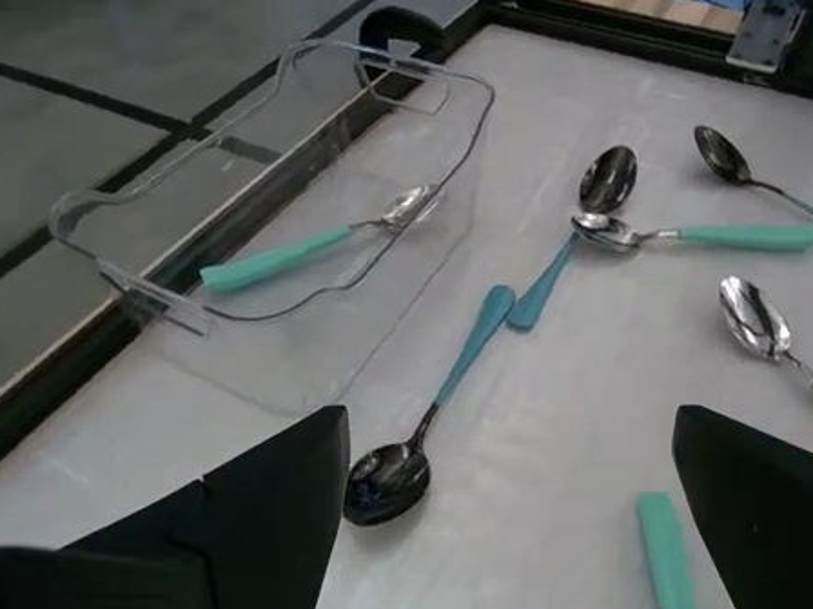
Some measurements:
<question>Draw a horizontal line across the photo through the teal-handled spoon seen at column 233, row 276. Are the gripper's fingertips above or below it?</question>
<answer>In the photo, the gripper's fingertips are below the teal-handled spoon seen at column 233, row 276.</answer>
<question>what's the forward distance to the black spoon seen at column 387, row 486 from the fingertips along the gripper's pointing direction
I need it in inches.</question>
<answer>6.4 in or so.</answer>
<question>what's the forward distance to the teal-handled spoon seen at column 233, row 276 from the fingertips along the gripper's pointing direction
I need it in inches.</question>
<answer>12.1 in or so.</answer>
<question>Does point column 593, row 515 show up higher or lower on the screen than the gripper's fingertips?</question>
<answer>Point column 593, row 515 is lower in the photo.</answer>
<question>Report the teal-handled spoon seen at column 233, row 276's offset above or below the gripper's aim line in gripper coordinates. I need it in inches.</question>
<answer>Shift 2.0 in down.</answer>
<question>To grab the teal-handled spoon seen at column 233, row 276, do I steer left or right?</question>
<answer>That's left.</answer>
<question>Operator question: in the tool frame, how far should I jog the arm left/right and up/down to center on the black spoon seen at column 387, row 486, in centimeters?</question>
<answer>Go 4.8 cm left and 12.5 cm down.</answer>
